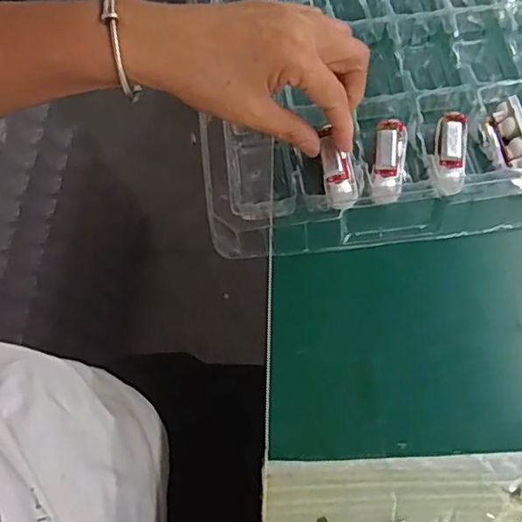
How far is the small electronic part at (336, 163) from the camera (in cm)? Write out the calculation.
Edges: (327, 126), (342, 209)
Real size ≈ 5.6 cm
Size in the image = sqrt((342 - 327)^2 + (209 - 126)^2) = 84 px
Focal length ≈ 580 px
Distance from the camera = focal length * real size / size in the image = 580 * 5.6 / 84 = 38.7 cm
